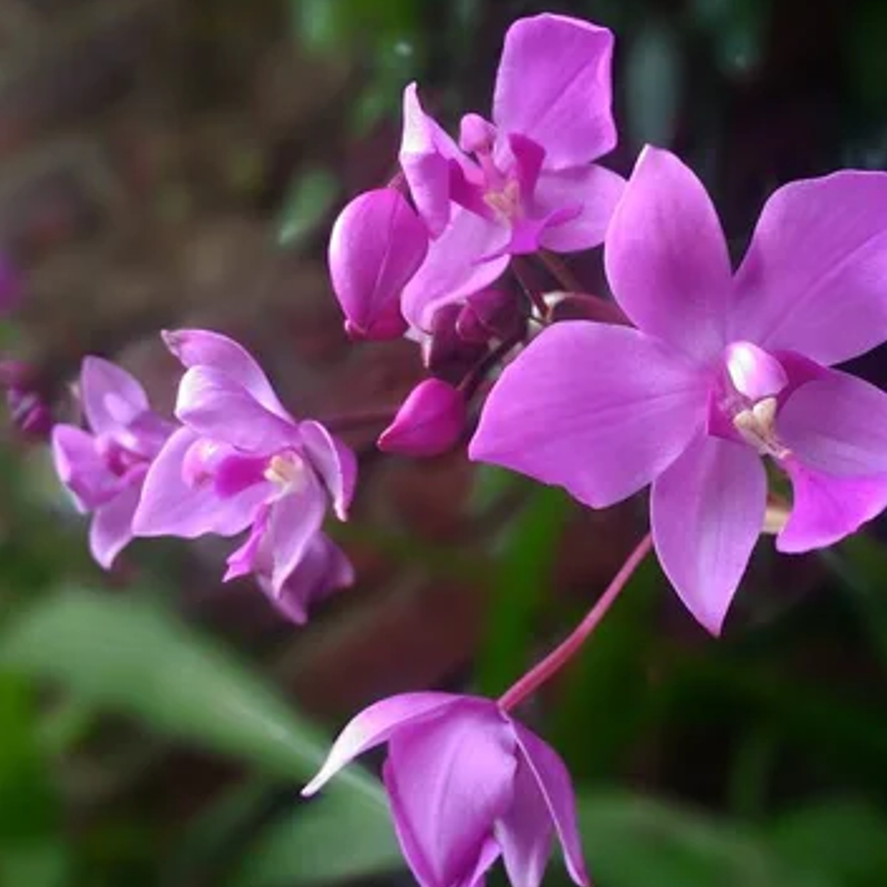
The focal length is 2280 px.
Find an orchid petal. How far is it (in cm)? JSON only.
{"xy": [593, 412], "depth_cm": 18.9}
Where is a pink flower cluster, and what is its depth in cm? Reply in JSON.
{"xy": [628, 429], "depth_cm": 19.3}
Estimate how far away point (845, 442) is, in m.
0.195
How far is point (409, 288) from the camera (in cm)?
20.0
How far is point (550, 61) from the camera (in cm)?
19.8
